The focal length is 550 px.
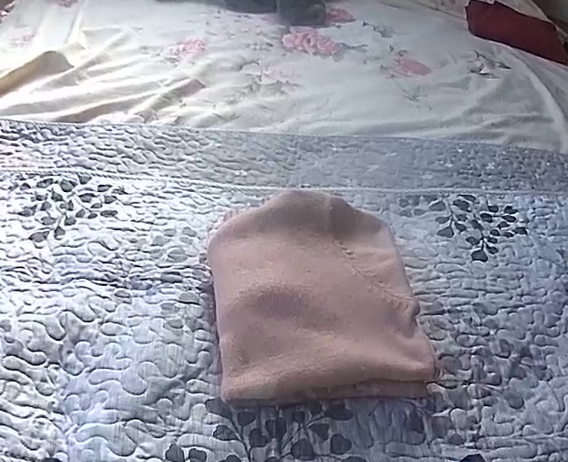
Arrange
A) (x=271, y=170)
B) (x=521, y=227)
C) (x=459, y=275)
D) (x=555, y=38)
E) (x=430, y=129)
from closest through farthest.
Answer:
(x=459, y=275) → (x=521, y=227) → (x=271, y=170) → (x=430, y=129) → (x=555, y=38)

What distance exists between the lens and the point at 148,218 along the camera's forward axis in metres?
0.751

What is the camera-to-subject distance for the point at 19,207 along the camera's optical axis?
2.408 feet

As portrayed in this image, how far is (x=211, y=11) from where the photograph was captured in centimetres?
140.2

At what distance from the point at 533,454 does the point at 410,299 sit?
0.220 m

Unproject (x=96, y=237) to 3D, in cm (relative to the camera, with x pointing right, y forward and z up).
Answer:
(-25.1, 70.2, -0.5)

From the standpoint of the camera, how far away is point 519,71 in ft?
4.322

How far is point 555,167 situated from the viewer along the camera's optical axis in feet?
3.131

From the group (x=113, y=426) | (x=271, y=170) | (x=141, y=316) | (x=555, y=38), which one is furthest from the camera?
(x=555, y=38)

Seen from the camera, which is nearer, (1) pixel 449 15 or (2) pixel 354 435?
(2) pixel 354 435

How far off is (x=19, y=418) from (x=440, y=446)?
43.1cm

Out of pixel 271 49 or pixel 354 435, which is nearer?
pixel 354 435

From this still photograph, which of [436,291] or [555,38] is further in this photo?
[555,38]

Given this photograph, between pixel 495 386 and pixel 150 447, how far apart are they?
0.378 metres

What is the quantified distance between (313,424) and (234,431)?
0.263 feet

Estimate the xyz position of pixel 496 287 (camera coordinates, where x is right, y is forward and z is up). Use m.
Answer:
(0.283, 0.682, -0.068)

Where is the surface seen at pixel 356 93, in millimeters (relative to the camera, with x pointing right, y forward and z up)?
(155, 1126, 295)

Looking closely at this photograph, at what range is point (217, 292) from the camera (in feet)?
1.955

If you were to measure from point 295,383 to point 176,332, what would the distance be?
0.493 feet

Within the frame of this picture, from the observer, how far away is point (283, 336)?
543 mm

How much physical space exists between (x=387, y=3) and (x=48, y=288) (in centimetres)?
138.3

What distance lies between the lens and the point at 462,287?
681 millimetres

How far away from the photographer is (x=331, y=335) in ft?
1.805
